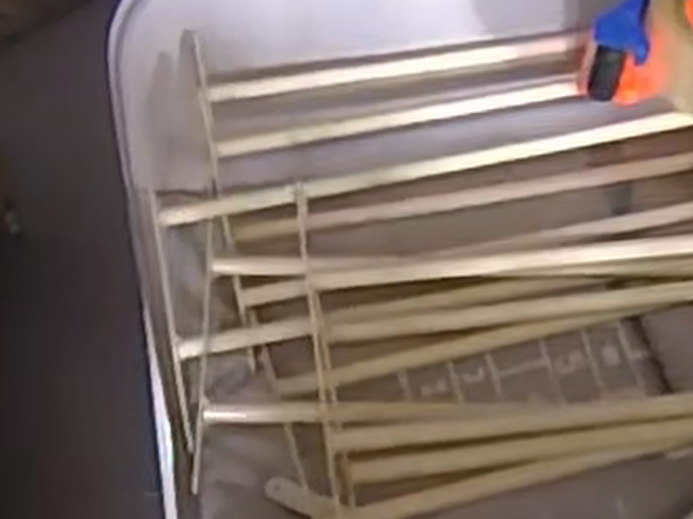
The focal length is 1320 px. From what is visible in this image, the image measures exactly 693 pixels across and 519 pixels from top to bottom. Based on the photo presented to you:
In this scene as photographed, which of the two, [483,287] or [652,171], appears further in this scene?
[652,171]

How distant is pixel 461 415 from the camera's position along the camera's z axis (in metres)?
0.871

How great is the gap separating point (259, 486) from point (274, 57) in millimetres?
356

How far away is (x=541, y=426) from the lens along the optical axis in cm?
85.6

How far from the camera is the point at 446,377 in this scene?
0.953 metres

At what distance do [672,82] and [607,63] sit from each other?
5.5 cm

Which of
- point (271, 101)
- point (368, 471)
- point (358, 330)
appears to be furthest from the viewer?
point (271, 101)

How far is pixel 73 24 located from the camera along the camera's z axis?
249.1 cm

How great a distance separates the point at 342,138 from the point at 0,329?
1.177 m

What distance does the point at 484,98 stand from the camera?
107.0 cm

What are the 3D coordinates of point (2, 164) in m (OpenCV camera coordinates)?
(-0.554, -0.153, 2.134)

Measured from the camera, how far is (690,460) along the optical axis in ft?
2.969

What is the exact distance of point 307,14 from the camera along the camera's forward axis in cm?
106.8

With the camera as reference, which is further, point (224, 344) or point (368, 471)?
point (224, 344)

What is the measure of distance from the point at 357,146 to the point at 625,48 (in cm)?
22.3

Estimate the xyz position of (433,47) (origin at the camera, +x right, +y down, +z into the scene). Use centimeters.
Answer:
(7.2, -17.5, 107.8)

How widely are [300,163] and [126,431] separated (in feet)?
3.579

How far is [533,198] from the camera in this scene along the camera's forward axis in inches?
41.72

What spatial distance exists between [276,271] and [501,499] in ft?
0.765

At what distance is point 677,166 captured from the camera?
1.075 meters

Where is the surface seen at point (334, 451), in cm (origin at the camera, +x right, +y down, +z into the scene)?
(-0.8, 12.2, 85.8)

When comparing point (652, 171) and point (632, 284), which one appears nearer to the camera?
point (632, 284)

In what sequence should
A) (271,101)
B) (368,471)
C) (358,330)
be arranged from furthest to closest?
(271,101), (358,330), (368,471)
